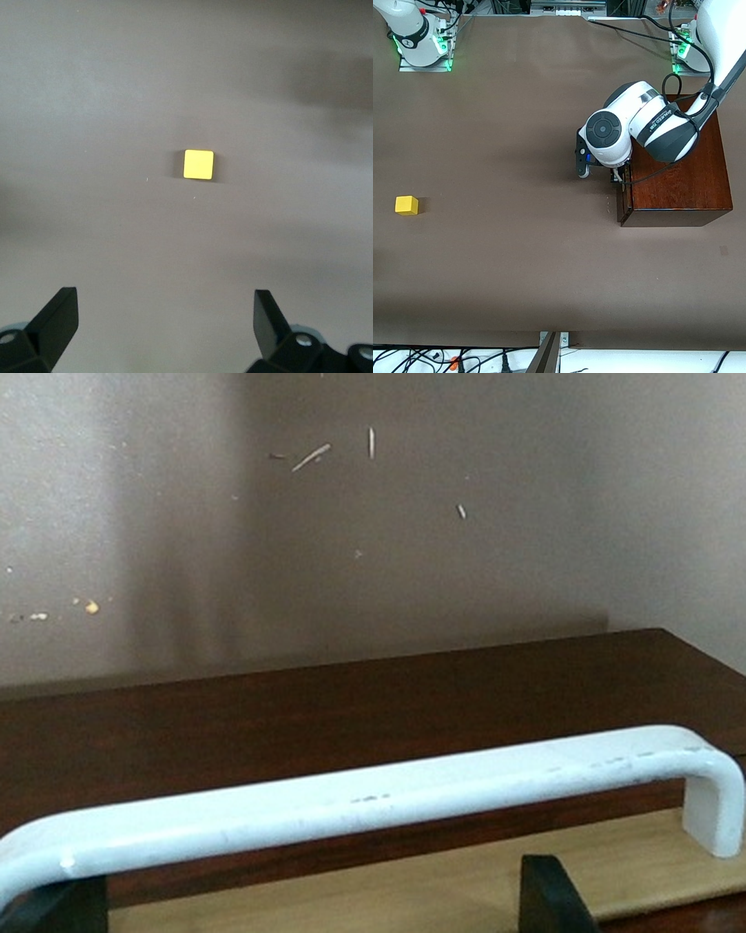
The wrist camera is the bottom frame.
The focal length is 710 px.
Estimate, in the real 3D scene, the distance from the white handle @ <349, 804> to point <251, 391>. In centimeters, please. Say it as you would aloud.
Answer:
seventeen centimetres
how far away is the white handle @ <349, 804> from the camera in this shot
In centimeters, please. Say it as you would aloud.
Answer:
fourteen centimetres
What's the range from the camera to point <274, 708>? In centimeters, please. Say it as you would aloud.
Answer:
twenty-five centimetres
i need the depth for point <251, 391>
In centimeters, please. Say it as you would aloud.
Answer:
twenty-five centimetres
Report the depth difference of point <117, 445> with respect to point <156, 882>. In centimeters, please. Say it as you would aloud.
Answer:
seven centimetres
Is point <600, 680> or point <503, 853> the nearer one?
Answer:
point <503, 853>
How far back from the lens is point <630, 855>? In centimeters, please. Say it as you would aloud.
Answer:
seventeen centimetres
